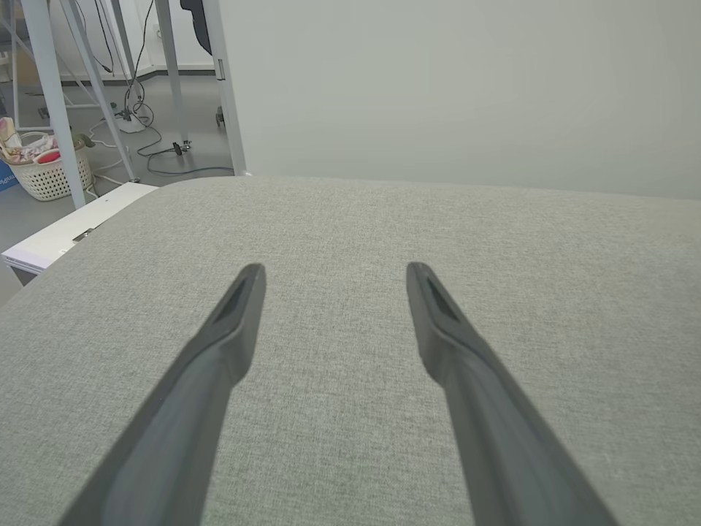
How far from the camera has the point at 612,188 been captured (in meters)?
0.62

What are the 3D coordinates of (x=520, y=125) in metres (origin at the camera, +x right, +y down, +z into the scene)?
(0.271, -0.221, 0.583)

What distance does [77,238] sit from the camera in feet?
2.11

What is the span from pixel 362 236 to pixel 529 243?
5.50 inches

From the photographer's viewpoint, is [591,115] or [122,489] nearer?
[122,489]

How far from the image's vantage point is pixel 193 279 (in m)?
0.28

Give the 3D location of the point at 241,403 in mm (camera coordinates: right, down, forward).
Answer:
(-61, 78, 196)

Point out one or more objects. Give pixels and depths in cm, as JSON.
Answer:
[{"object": "pale wall", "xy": [475, 88], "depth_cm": 55.9}, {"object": "laundry basket", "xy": [47, 170], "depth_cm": 107.1}]

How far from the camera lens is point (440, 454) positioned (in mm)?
180

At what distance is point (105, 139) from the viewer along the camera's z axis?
1.58 metres

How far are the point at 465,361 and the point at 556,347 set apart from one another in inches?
7.30

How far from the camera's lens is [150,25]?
2.30 meters

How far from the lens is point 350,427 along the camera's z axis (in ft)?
0.62

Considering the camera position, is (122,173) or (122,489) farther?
(122,173)

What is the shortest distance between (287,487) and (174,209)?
0.31m

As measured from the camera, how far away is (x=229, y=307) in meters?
0.09

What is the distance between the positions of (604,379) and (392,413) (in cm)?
12.3

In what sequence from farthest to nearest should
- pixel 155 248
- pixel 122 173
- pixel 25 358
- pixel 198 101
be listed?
1. pixel 198 101
2. pixel 122 173
3. pixel 155 248
4. pixel 25 358
